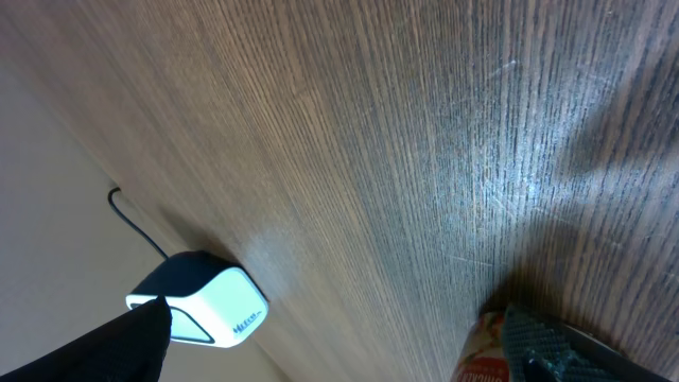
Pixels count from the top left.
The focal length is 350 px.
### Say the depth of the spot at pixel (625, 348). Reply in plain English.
Roughly 130mm from the viewpoint.

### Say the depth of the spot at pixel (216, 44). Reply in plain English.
Roughly 145mm from the viewpoint.

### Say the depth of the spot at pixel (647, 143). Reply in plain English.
Roughly 82mm from the viewpoint.

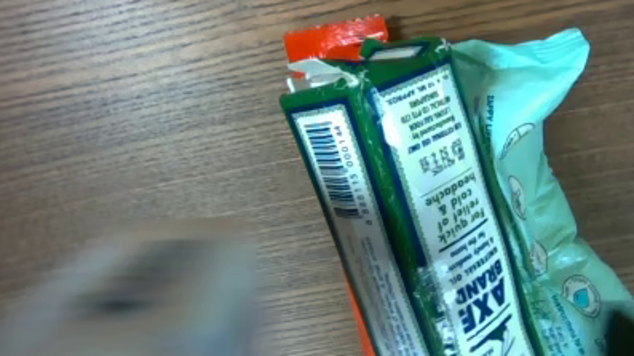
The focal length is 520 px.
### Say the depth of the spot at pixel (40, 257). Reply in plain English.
Roughly 213mm from the viewpoint.

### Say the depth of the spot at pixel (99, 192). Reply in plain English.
Roughly 202mm from the viewpoint.

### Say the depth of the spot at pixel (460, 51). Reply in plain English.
Roughly 138mm from the viewpoint.

